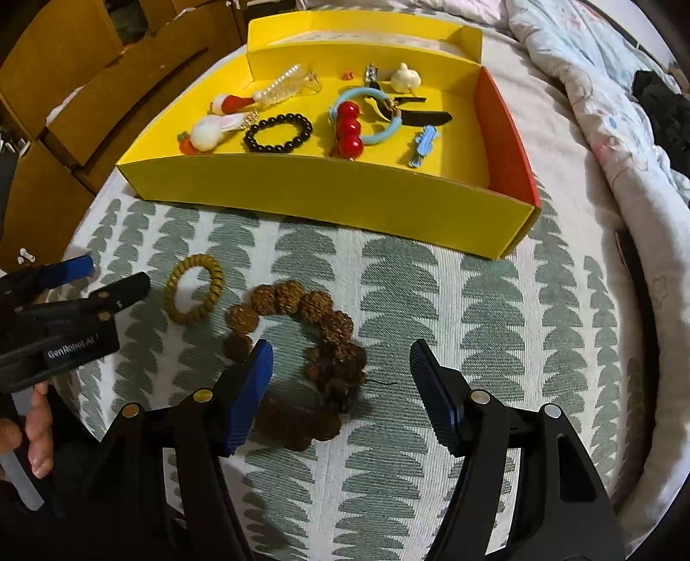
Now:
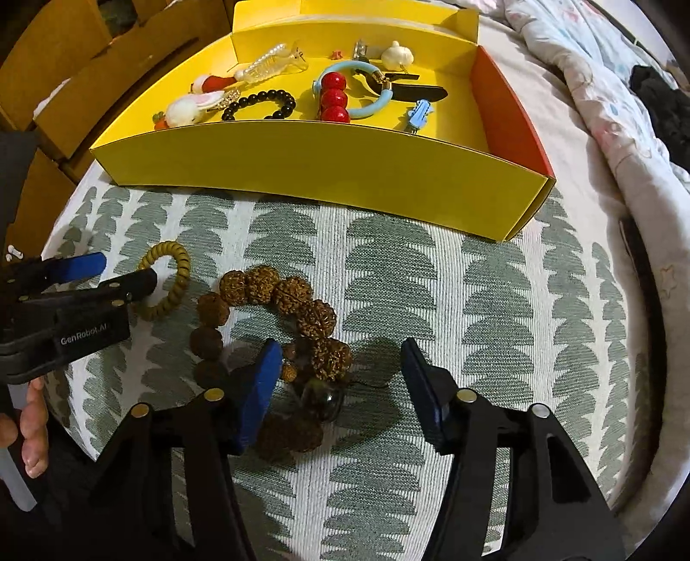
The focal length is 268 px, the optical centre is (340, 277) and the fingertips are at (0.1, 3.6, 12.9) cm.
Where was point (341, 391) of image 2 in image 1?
[356, 387]
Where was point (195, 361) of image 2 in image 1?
[226, 364]
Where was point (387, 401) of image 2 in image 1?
[395, 397]
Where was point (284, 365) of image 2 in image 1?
[308, 365]
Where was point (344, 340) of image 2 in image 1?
[360, 345]
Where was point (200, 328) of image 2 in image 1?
[231, 334]
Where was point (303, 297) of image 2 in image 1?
[326, 308]
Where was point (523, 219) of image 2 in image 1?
[515, 241]
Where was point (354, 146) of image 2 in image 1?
[369, 181]
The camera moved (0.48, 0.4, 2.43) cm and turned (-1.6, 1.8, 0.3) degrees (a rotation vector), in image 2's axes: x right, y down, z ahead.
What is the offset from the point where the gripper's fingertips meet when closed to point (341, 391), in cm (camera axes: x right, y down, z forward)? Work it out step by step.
Same point in image 1: (356, 387)
Lens distortion: small
With the camera's turn undone = (356, 387) rotated by (1.6, -1.8, -0.3) degrees = (348, 378)
Shift in y = 378 - 391 = -13 px
Pixels from centre = 378 - 277 = 101 px
Depth = (focal length * move down - pixels from centre * move ahead) / shift = (268 * 0.4 - 101 * 2.43) / (-13) = (107.2 - 245.43) / (-13) = -138.23 / (-13) = 10.6 cm
Right of the camera ~ 0.0 cm
Down from the camera ~ 4.8 cm
From the fingertips = (right, down, depth) - fingertips = (0.0, 4.8, 10.6) - (0.1, 3.6, 12.9) = (-0.1, 1.2, -2.3) cm
If I closed now, would that point be between the fingertips? maybe
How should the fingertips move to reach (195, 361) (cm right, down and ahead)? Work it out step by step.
Same point in image 1: (226, 364)
Lens distortion: too large to triangulate
Depth by eye ~ 13.7 cm
Right of the camera ~ -8.7 cm
Down from the camera ~ 5.0 cm
From the fingertips = (right, down, depth) - fingertips = (-8.7, 5.0, 13.7) - (0.1, 3.6, 12.9) = (-8.8, 1.4, 0.8) cm
If I closed now, would that point be between the fingertips? no
